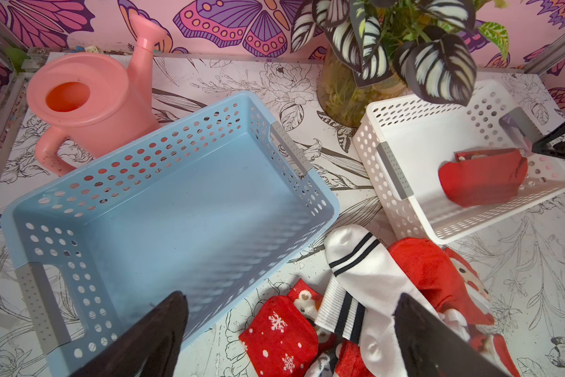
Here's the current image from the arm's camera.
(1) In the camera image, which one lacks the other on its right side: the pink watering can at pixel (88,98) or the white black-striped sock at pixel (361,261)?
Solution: the white black-striped sock
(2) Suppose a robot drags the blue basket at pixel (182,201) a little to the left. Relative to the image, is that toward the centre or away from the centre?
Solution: away from the centre
